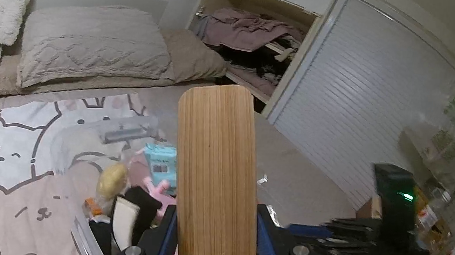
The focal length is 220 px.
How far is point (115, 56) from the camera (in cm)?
72.7
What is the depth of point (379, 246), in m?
0.16
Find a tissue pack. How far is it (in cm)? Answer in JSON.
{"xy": [161, 163], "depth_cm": 33.4}
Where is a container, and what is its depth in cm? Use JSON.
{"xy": [91, 241], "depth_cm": 15.9}
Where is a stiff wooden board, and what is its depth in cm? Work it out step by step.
Pixel: (217, 196)
Edge pixels: (177, 222), (256, 222)
Apparent span = 256 - 177 = 79 px
Physical span ~ 3.9 cm
Depth = focal length * physical span / apparent span = 220 * 3.9 / 79 = 10.9 cm
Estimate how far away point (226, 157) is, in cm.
10.7
